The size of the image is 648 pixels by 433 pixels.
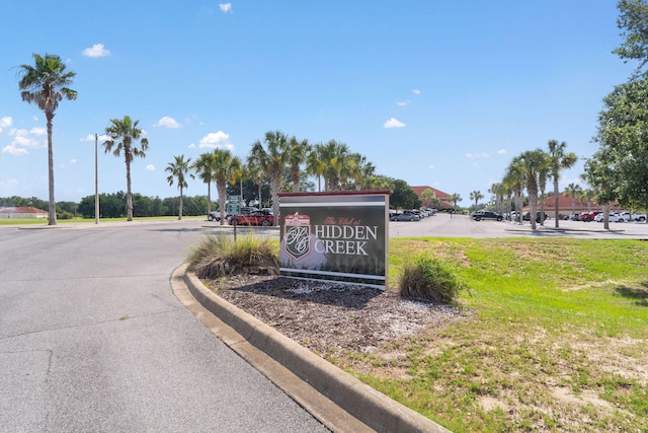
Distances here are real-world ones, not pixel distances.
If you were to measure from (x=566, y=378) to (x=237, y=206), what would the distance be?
10232 mm

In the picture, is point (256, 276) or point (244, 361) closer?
point (244, 361)

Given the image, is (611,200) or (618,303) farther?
(611,200)

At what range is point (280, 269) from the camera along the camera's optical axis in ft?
28.7

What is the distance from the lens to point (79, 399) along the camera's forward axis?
370cm

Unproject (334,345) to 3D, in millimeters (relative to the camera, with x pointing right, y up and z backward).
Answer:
(121, -1458, -4742)

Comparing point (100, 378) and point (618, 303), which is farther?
point (618, 303)

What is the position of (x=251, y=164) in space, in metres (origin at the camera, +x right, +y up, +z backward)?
(-6.19, 4.42, -35.78)

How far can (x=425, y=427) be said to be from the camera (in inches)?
116

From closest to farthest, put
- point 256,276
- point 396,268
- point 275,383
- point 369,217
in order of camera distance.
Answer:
point 275,383, point 369,217, point 256,276, point 396,268

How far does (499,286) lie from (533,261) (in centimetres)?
343

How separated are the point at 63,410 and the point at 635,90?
19.6m

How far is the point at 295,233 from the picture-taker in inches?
338

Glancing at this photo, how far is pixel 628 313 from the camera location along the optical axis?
8.53 m

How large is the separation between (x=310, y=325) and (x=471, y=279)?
8.19 m

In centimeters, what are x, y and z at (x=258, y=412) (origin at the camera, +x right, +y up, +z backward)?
(-55, -163, -349)

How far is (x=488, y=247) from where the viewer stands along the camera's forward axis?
1563cm

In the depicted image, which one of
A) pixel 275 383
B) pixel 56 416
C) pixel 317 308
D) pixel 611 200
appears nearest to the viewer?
pixel 56 416

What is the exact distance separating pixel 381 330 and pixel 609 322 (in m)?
3.55

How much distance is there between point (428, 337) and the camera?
195 inches

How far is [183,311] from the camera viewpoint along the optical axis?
6.71 m

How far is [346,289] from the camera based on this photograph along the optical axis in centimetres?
758

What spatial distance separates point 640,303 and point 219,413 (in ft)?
37.7
